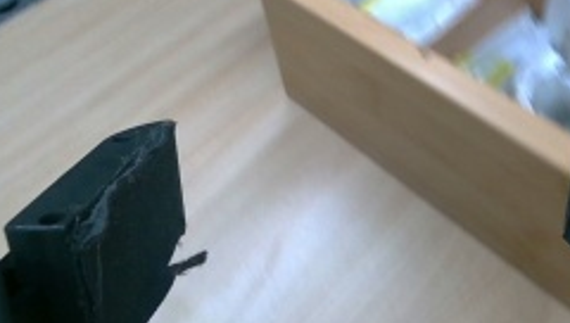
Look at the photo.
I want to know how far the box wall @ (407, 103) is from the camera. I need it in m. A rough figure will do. 0.18 meters
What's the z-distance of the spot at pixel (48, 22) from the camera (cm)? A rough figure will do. 34 centimeters
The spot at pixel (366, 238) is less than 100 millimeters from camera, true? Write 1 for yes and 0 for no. 0
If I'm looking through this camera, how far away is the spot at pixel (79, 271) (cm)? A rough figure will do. 6 centimeters
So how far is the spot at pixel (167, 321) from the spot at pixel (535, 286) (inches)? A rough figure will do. 6 inches
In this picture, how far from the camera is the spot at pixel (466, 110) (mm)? 157 millimeters
